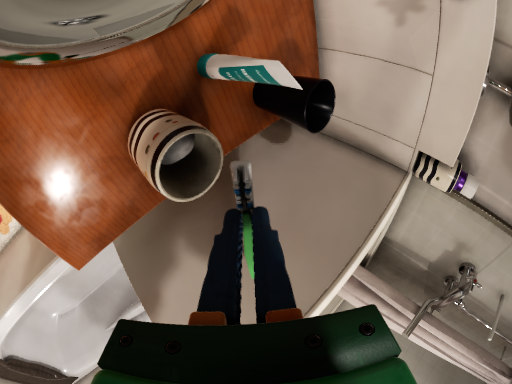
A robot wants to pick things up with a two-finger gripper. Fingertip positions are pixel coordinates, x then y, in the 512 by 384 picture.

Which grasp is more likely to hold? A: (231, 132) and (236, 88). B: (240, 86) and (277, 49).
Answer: B

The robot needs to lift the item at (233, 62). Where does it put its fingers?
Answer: [[262, 94], [268, 53]]

